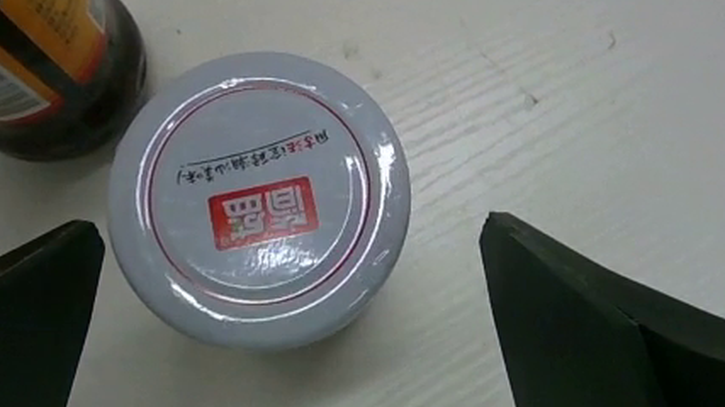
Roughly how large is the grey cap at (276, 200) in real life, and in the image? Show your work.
Actual span ≈ 6.0 cm
Edge pixels: (111, 200), (410, 200)
Apparent span = 410 - 111 = 299 px
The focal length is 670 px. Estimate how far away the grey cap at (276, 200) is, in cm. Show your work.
Depth = focal length × actual span / apparent span = 670 × 6.0 / 299 = 13.4 cm
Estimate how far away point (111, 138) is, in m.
0.23
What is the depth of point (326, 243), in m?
0.13
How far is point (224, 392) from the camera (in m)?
0.21
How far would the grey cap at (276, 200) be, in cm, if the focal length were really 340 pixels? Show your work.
Depth = focal length × actual span / apparent span = 340 × 6.0 / 299 = 6.8 cm
